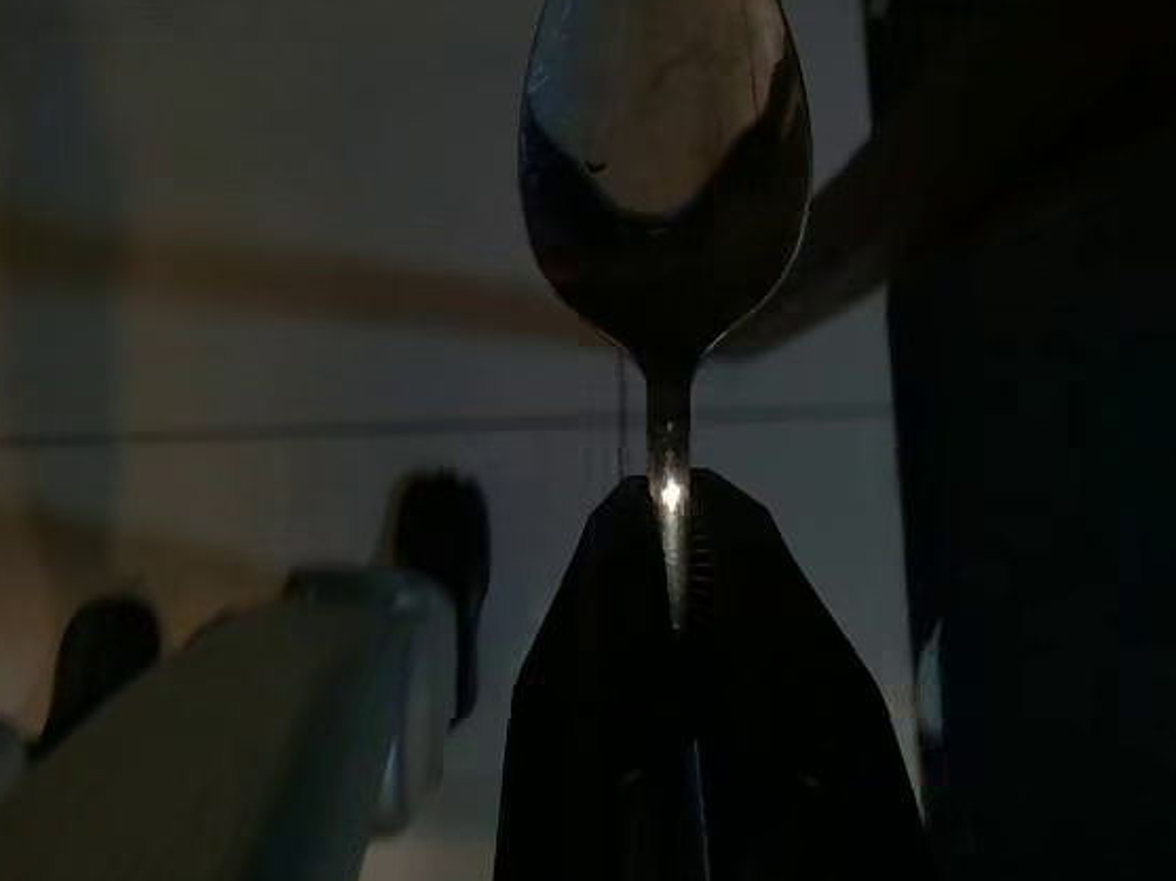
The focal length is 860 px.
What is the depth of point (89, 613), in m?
0.626
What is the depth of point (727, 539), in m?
0.088
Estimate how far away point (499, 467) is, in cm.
65.3
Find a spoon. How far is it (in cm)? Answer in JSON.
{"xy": [666, 140], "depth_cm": 10.7}
